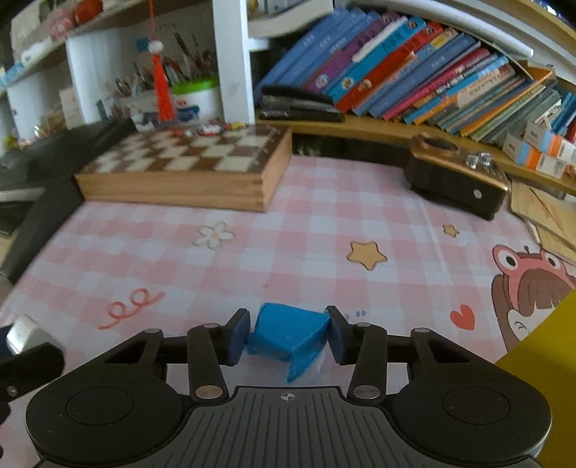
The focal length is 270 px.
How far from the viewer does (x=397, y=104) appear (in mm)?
357

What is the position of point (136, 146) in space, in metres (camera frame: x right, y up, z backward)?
(-0.218, 0.146, -0.317)

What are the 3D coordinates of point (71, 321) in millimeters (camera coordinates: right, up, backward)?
(-191, -64, -171)

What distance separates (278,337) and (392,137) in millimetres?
336

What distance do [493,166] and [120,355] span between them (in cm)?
38.4

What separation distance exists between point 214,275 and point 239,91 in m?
0.257

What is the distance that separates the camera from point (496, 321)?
0.167 meters

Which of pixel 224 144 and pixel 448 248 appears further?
pixel 224 144

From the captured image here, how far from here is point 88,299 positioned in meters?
0.189

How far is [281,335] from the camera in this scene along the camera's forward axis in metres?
0.117

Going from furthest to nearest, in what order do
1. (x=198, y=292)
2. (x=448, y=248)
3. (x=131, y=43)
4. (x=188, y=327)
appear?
(x=131, y=43) → (x=448, y=248) → (x=198, y=292) → (x=188, y=327)

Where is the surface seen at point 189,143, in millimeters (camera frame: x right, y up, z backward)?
(-124, 131, -301)

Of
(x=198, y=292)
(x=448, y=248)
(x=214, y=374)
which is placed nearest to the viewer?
(x=214, y=374)

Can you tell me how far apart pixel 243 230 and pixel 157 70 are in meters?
0.309

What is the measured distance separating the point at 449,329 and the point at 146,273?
9.92 inches

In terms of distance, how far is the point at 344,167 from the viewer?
1.113 ft

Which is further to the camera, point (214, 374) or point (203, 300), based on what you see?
point (203, 300)

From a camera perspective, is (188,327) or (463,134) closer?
(188,327)

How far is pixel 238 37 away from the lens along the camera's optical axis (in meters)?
0.260

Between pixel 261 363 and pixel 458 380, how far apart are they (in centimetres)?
12.8

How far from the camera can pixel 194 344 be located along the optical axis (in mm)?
79

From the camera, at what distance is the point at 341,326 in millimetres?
105

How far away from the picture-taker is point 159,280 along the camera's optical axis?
20.7 cm
